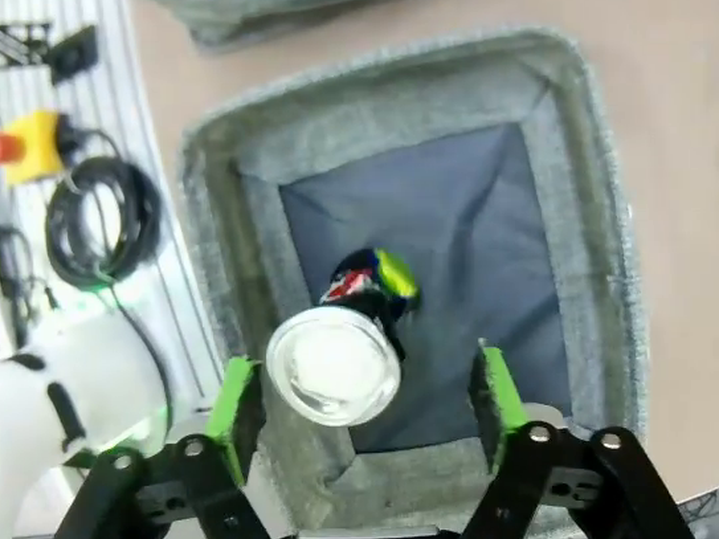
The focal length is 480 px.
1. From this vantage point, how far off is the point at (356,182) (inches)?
11.9 in
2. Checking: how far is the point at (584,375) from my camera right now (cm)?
29.4 cm
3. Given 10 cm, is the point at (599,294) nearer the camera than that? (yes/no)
no
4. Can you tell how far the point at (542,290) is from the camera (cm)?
29.4 cm
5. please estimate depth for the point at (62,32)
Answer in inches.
18.7 in
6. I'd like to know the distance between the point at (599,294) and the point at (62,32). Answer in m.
0.640 m
